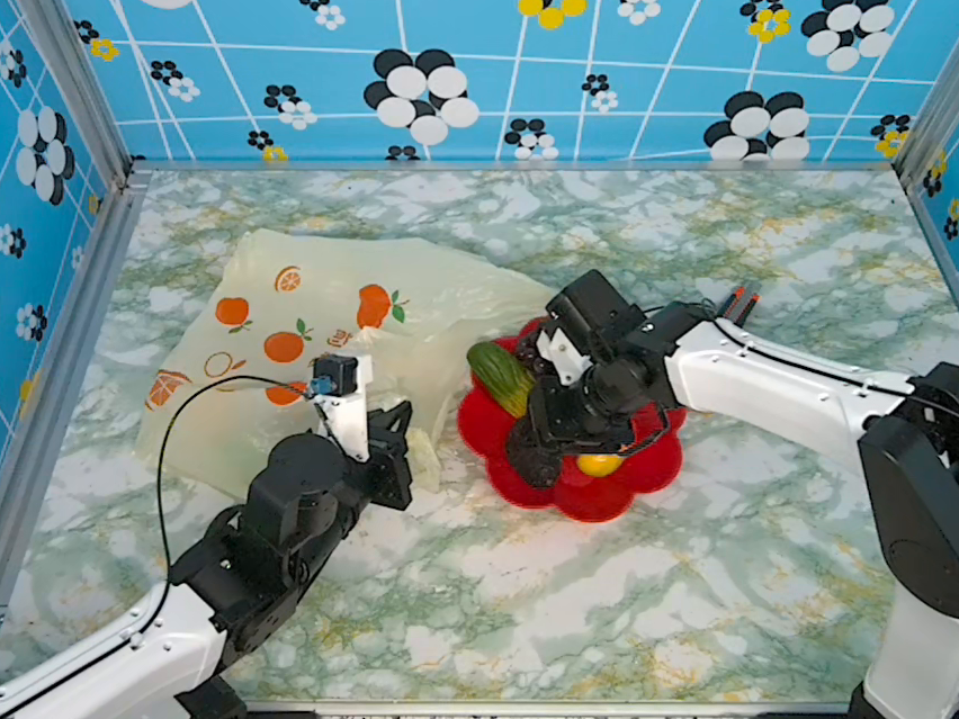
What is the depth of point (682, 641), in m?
0.819
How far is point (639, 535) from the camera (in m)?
0.886
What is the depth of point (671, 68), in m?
1.146
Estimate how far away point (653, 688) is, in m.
0.792
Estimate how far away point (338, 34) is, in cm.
110.1
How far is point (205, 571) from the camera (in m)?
0.615
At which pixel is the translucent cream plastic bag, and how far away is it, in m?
(244, 317), 0.997 m
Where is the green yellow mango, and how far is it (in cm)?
(498, 371), 92.4 cm
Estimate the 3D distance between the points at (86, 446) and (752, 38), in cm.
97.8
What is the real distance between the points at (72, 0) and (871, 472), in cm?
102.4
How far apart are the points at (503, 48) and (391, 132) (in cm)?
20.4
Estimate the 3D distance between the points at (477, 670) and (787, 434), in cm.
41.4
